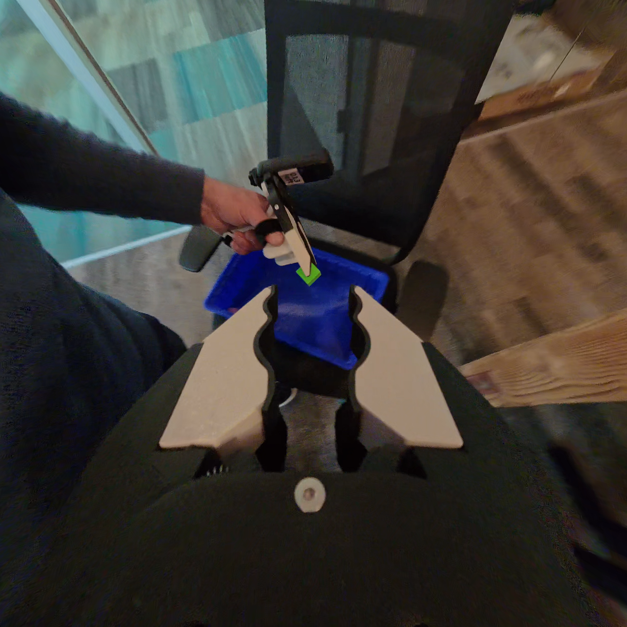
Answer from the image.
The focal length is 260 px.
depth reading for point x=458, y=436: 0.06 m.
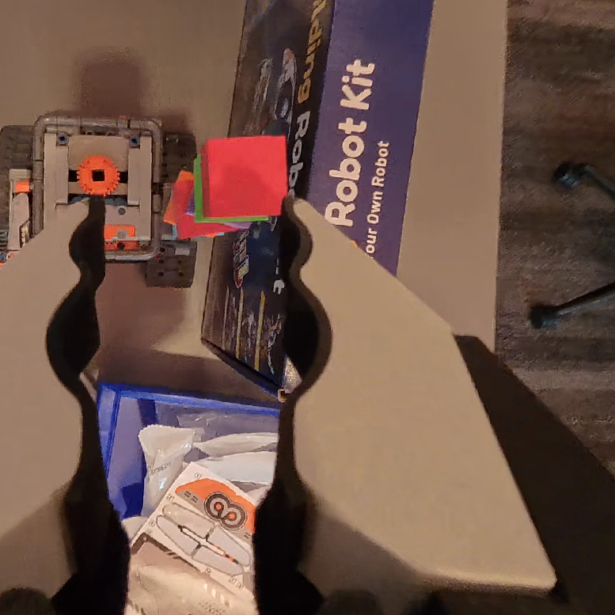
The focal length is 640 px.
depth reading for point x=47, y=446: 0.07 m.
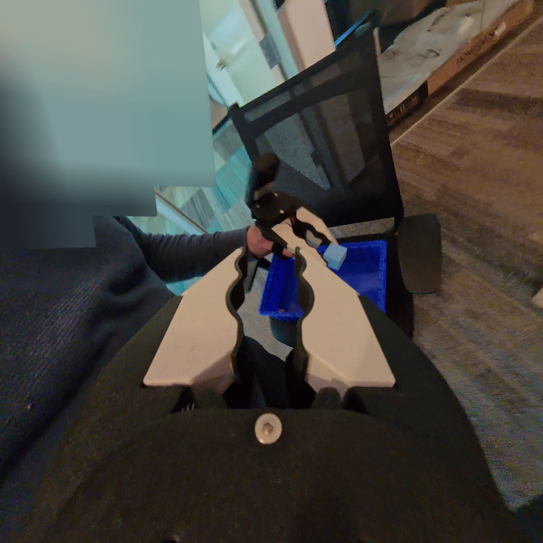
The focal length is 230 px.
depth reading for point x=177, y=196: 3.39 m.
